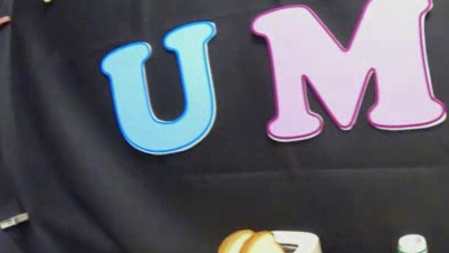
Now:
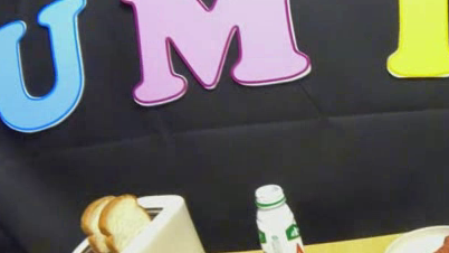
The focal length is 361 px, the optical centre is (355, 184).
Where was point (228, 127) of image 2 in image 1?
[362, 168]
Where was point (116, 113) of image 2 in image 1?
[247, 144]
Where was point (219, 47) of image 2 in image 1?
[356, 89]
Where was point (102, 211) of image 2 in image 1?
[241, 245]
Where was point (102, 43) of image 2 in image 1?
[231, 72]
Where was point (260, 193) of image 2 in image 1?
[403, 241]
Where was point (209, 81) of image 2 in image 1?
[345, 122]
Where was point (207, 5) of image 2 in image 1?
[342, 44]
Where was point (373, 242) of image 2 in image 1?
out of view
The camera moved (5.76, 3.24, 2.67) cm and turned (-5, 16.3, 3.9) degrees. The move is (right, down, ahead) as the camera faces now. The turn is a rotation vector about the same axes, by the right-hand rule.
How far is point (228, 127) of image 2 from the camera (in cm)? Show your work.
Same point in image 1: (362, 168)
Lens distortion: too large to triangulate
Estimated depth: about 67.5 cm
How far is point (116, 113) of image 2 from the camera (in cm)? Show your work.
Same point in image 1: (247, 144)
Lens distortion: too large to triangulate
Estimated depth: about 60.4 cm
